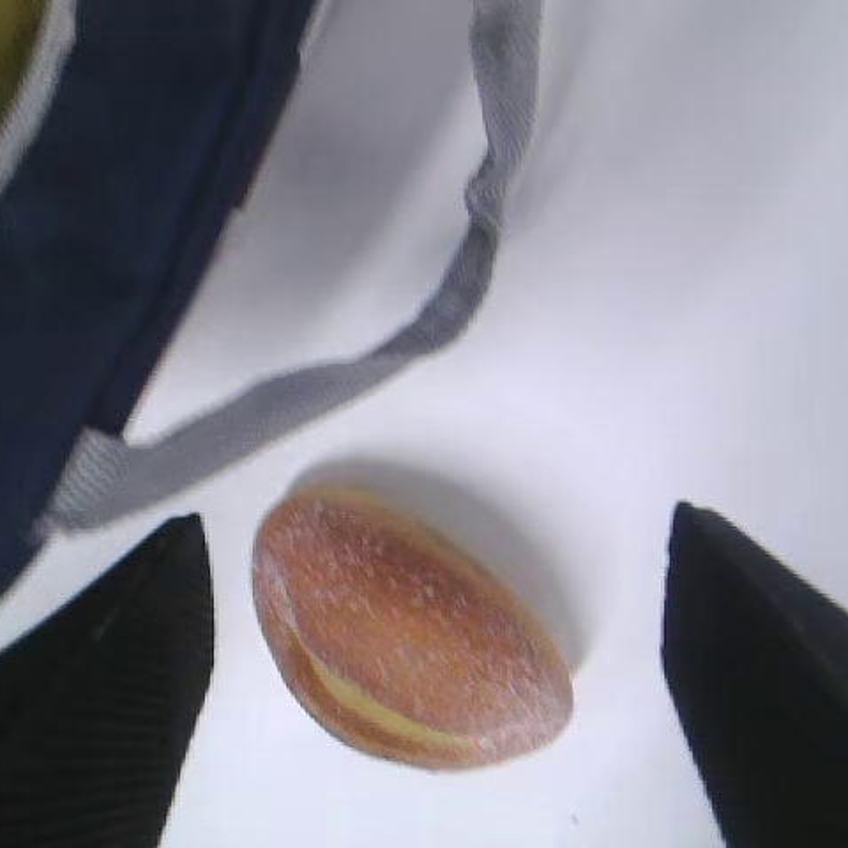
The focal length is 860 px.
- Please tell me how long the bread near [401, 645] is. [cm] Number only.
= 10.8
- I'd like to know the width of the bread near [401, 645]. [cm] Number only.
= 6.6
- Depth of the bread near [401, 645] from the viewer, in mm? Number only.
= 248
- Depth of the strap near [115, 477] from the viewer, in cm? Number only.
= 13.8
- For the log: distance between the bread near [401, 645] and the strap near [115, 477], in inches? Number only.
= 5.2
